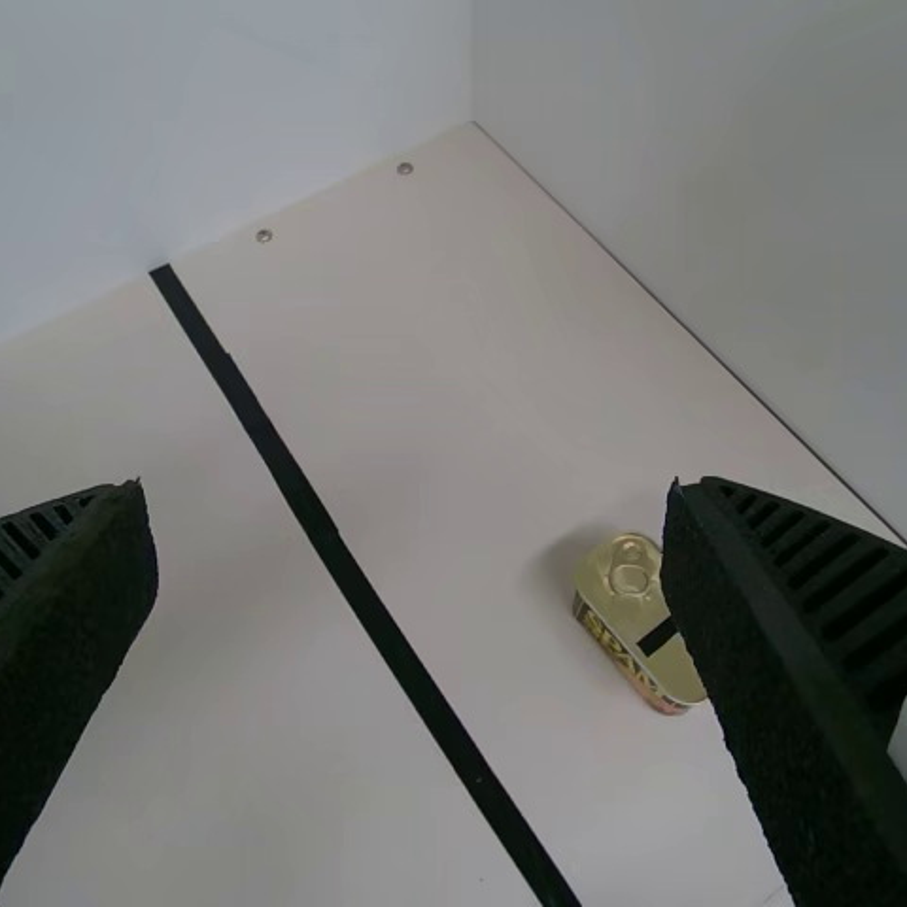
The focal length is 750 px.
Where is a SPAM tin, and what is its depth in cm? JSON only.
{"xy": [637, 613], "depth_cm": 41.7}
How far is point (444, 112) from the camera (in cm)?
66.6
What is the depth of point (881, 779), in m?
0.061
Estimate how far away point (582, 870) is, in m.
0.396
